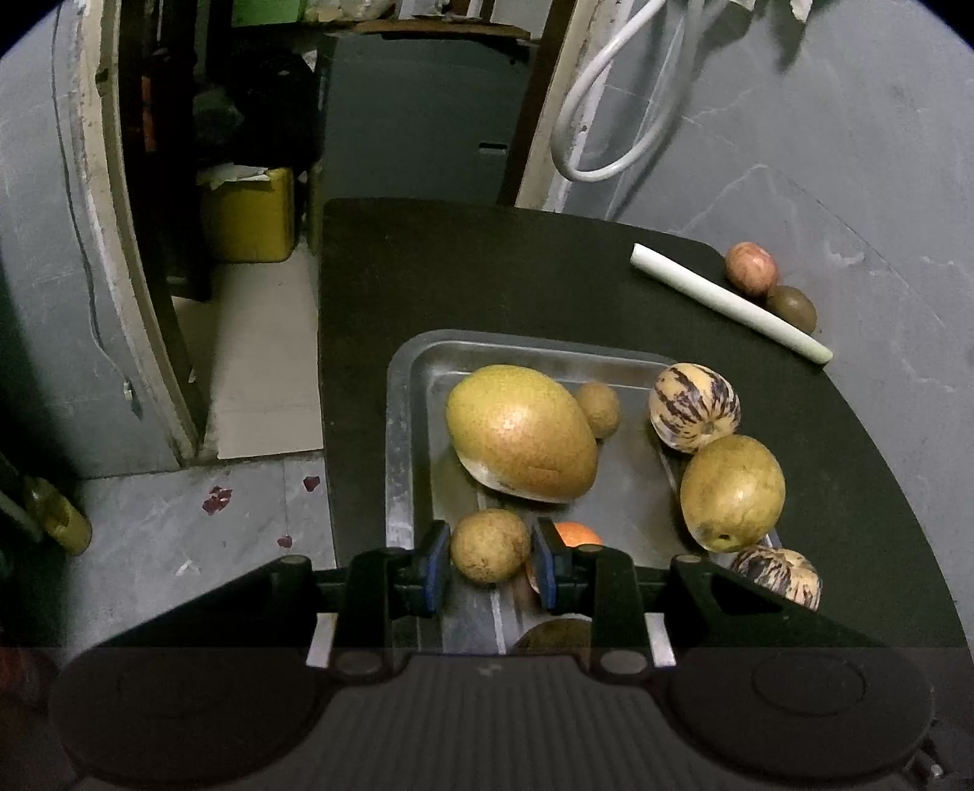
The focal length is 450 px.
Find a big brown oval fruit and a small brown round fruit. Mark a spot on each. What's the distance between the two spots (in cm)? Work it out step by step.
Big brown oval fruit: pixel (521, 432), depth ≈ 17.7 cm
Small brown round fruit: pixel (490, 554), depth ≈ 15.8 cm
Difference in the image plane ≈ 4.5 cm
Depth difference = 17.7 − 15.8 = 1.9 cm
Distance = √(difference in the image plane² + depth difference²) = √(4.5² + 1.9²) = 4.9 cm
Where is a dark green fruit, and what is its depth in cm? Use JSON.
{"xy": [792, 308], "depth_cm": 38.7}
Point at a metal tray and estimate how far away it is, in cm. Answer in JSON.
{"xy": [399, 426], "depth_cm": 20.8}
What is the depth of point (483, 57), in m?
0.750
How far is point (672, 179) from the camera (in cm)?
57.9
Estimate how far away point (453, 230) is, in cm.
36.4
